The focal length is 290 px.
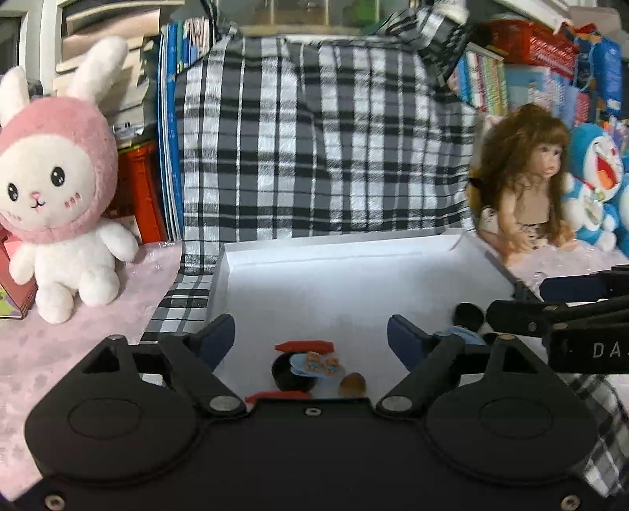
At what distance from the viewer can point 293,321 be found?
25.9 centimetres

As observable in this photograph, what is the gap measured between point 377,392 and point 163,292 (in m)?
0.238

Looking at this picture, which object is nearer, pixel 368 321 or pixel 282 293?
pixel 368 321

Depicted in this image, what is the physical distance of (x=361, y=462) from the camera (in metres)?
0.042

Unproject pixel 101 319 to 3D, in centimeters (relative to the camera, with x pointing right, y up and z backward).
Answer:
(-22.4, -7.7, -24.4)

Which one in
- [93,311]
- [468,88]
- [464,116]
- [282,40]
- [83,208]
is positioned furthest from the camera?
[468,88]

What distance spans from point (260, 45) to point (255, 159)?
0.490 feet

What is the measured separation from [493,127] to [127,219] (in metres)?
0.563

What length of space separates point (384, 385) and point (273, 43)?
38.1 centimetres

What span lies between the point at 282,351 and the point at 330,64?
1.062ft

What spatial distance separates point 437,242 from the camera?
35.2 centimetres

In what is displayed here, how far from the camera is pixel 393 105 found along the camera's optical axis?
1.107 feet

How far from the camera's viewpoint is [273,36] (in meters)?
0.303

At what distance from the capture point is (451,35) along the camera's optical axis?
0.287 meters

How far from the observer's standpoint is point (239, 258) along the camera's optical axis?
322mm

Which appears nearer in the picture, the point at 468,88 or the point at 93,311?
the point at 93,311

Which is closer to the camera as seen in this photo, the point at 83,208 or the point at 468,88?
the point at 83,208

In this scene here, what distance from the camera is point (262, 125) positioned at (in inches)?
12.10

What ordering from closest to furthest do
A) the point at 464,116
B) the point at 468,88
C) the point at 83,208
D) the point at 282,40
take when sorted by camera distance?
the point at 83,208 < the point at 282,40 < the point at 464,116 < the point at 468,88

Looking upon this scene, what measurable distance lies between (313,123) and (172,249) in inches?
9.44

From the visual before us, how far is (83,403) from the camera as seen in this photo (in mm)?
46

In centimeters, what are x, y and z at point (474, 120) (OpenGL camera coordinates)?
(23.0, 18.0, -34.3)

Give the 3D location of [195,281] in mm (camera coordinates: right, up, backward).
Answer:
(-128, -37, -301)
